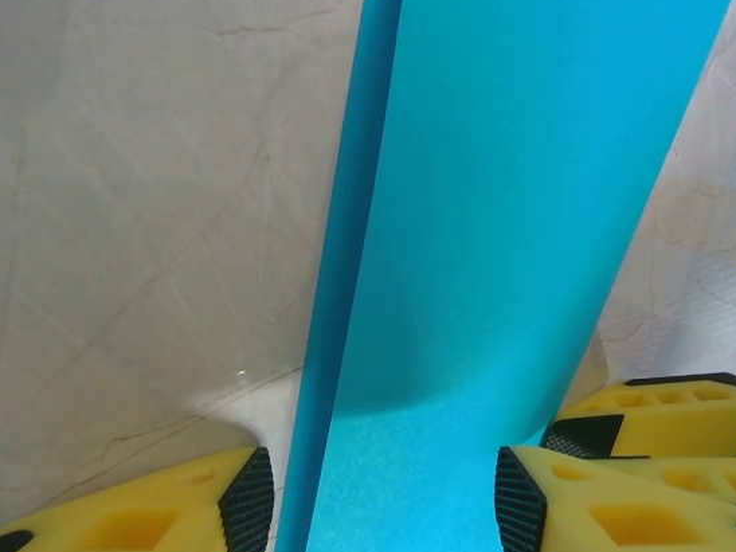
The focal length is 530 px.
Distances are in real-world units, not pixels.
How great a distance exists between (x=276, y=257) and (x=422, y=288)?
0.106 feet

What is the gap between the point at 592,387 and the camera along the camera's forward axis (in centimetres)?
17.1

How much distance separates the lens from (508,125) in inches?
3.87

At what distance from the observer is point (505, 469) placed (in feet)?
0.28

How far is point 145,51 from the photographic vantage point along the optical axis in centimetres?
6.0

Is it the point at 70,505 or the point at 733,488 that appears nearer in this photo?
the point at 70,505

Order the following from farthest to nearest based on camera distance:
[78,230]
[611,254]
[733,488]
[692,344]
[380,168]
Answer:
[692,344] > [611,254] > [733,488] > [380,168] > [78,230]

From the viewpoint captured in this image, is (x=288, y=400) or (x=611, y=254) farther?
(x=611, y=254)

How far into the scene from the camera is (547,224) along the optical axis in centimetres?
11.8

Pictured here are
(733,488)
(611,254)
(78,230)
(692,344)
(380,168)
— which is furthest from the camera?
(692,344)

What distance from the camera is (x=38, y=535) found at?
6.3 centimetres

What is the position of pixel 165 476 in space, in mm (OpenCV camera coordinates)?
(-30, 29, 78)

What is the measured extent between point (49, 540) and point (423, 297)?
6.8 cm

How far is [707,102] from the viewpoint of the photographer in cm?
14.8

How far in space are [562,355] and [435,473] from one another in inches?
1.95

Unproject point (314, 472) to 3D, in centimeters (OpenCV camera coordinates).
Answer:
(-1.0, 3.8, 10.2)

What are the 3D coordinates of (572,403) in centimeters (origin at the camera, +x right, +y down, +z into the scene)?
(6.5, 4.1, 16.6)

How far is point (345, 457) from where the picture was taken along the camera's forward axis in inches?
4.14

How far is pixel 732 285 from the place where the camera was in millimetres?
227

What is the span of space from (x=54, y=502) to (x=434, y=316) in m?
0.07

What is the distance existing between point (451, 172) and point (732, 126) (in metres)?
0.13

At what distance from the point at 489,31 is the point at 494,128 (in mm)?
17

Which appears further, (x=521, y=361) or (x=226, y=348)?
(x=521, y=361)
